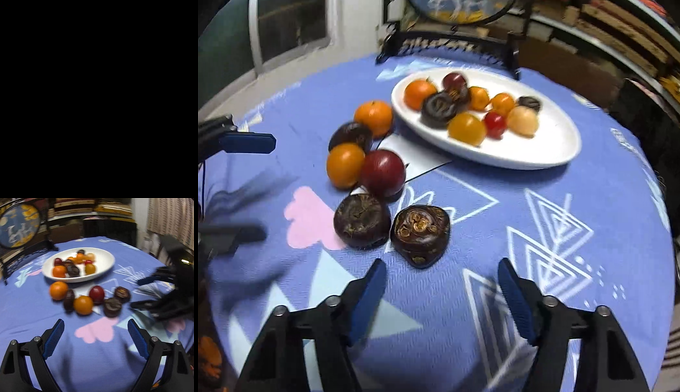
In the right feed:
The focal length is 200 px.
How far from the camera would you say the orange fruit at (345, 165) is, in metres? Return JSON.
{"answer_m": 0.148}
Pick the farther one: the white oval plate at (555, 142) or the dark fruit at (350, 136). Return JSON.
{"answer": "white oval plate"}
Could you check which is nearer to the camera, the red plum at (383, 173) or the spot at (388, 126)? Return JSON.
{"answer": "red plum at (383, 173)"}
Give me the range from the camera to the tangerine at (374, 117). (Unit: metres) Return JSON.
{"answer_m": 0.193}
Ranking the spot at (568, 182) and the spot at (501, 344) by distance from the camera, which comes out farther? Return JSON.
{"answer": "spot at (568, 182)"}
So is the spot at (485, 344) further from the camera than 0.047m, would you say? Return JSON.
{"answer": true}
Give an estimate of the distance between the red plum at (383, 173) and the dark fruit at (350, 136). (Unit: metres) Return JSON.
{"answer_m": 0.059}
Which has the larger distance to the camera, the spot at (446, 97) or the spot at (480, 80)? Return JSON.
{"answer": "spot at (480, 80)"}
